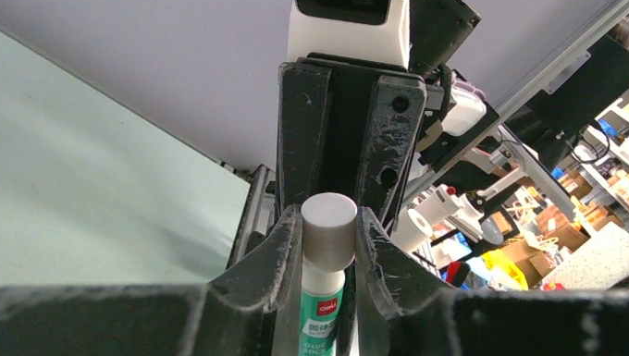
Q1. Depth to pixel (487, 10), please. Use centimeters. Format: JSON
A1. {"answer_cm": 69.5}

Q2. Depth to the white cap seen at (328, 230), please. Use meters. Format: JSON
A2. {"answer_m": 0.130}

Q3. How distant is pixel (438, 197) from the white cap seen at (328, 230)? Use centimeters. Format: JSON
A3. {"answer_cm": 101.0}

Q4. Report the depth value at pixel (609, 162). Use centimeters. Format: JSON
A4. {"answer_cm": 374.2}

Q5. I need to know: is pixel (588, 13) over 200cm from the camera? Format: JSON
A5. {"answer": false}

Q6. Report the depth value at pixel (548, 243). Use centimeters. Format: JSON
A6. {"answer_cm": 363.7}

